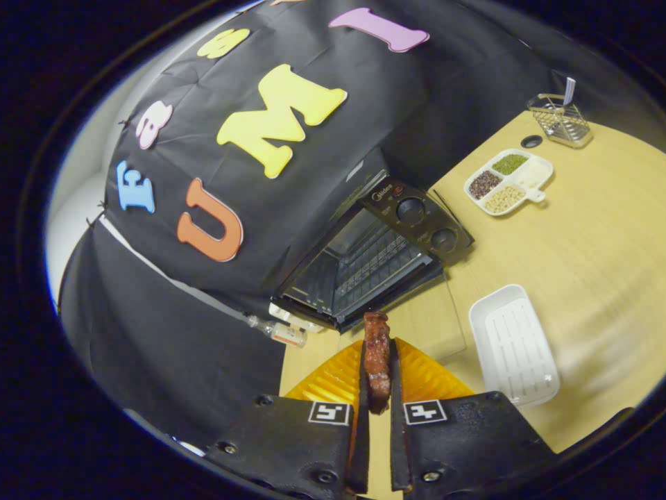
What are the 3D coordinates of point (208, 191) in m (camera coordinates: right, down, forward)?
(-0.451, -0.230, 0.669)

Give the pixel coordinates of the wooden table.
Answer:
(610, 229)

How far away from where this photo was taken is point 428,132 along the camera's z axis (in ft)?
1.631

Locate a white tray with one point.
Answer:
(514, 344)

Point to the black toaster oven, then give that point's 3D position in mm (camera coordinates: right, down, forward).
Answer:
(374,260), at (86, 26, 463)

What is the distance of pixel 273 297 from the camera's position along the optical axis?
41.2 cm

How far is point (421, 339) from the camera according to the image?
11.46 inches

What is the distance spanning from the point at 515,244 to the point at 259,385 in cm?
94.8

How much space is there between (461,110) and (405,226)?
522 millimetres

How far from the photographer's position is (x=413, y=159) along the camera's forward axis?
1.800 feet

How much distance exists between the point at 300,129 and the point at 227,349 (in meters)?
0.915

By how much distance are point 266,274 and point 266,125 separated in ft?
1.910

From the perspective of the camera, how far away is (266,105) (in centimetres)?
50.8

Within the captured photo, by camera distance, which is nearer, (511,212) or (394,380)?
(394,380)

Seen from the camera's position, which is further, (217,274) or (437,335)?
(217,274)

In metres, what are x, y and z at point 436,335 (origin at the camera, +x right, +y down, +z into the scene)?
(0.142, 0.142, 0.274)

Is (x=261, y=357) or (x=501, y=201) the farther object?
(x=261, y=357)

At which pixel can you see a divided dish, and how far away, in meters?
(509, 182), 0.277 meters

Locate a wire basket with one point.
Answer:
(560, 120)

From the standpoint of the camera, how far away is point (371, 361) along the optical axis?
0.321 ft

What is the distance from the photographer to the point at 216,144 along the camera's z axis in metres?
0.585

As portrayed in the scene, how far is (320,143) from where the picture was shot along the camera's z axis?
1.839 feet
